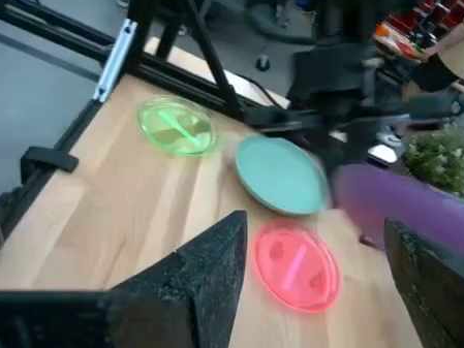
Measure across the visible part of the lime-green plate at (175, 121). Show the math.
Physical span: about 15.0 cm
Opposite edges: (139, 107), (215, 145)
Apparent span = sqrt((215 - 139)^2 + (145 - 107)^2) = 85 px
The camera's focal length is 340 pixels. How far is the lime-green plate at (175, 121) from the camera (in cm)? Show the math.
Distance = focal length * physical span / apparent span = 340 * 15.0 / 85 = 60.0 cm
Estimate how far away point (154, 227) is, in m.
0.458
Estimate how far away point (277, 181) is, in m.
0.639
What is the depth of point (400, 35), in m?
3.239
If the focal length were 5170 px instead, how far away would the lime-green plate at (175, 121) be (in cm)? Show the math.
Distance = focal length * physical span / apparent span = 5170 * 15.0 / 85 = 912.4 cm
